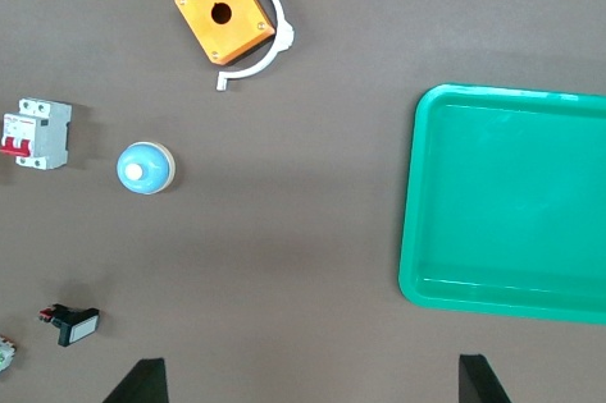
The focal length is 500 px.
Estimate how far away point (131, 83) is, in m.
0.589
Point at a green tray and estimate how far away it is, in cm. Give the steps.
Location: (555, 202)
Edge pixels: (548, 317), (568, 94)
Apparent size = sqrt((568 - 548)^2 + (317 - 94)^2) = 224 px
True size ≈ 25.8 cm
Distance from the camera = focal length * true size / apparent size = 500 * 25.8 / 224 = 57.6 cm
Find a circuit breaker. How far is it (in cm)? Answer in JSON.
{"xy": [33, 132], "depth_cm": 54.0}
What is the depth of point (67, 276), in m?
0.636
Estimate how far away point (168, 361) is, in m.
0.649
